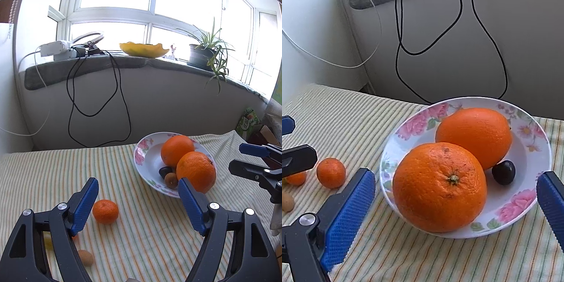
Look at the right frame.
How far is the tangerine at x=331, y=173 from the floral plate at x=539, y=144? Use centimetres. 23.8 cm
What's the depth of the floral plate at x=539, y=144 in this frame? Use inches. 9.0 in
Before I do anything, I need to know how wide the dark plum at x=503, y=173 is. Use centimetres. 2.3 cm
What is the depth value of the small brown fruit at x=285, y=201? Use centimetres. 22.2 cm
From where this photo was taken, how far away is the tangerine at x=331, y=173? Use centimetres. 24.2 cm
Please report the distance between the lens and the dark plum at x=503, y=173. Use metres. 0.217 m
